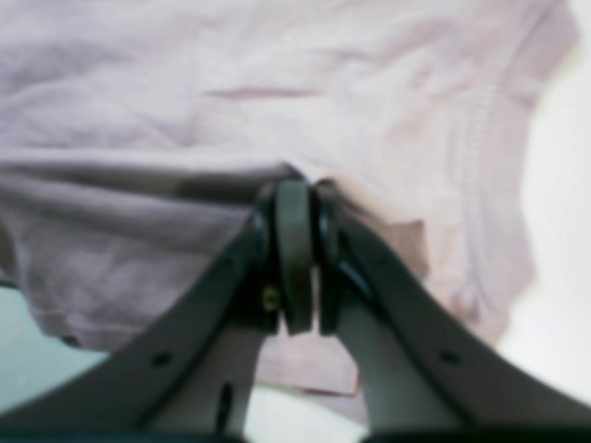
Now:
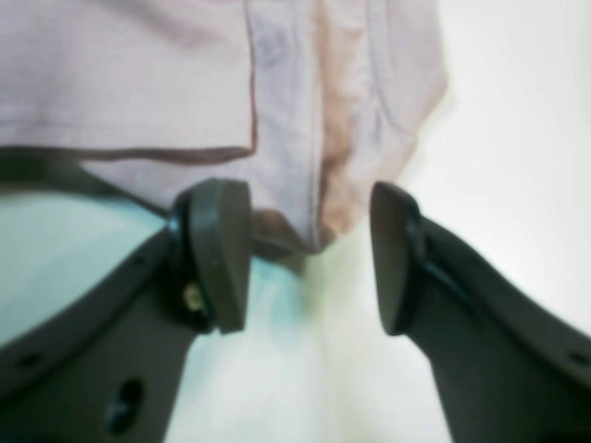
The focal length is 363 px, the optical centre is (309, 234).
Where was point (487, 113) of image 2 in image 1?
[568, 298]
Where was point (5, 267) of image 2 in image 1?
hidden
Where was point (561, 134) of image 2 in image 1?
out of view
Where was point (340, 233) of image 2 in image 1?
hidden
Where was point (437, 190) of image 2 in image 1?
[526, 362]
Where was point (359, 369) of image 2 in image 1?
out of view
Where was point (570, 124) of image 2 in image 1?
out of view
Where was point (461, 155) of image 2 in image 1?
[547, 333]
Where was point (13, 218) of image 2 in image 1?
hidden
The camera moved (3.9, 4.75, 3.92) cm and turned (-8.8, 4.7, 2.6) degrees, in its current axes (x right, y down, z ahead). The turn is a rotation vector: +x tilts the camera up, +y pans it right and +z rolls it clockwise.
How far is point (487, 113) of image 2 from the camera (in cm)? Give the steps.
Match in image 1: (568, 298)
Lens distortion: small
Corrected for the turn = (568, 298) rotated by (8.8, -4.7, -2.6) degrees = (524, 229)
Parallax in y = 229 - 113 = 116 px
Pixels from centre = 229 - 234 = -5 px
Depth = (focal length * move down - pixels from centre * move ahead) / parallax = (363 * 4.75 - (-5) * 3.92) / 116 = (1724.25 - (-19.6)) / 116 = 1743.85 / 116 = 15.0 cm
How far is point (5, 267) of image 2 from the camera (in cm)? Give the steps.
Match in image 1: hidden, so can't triangulate
Estimated depth ~ 14.5 cm
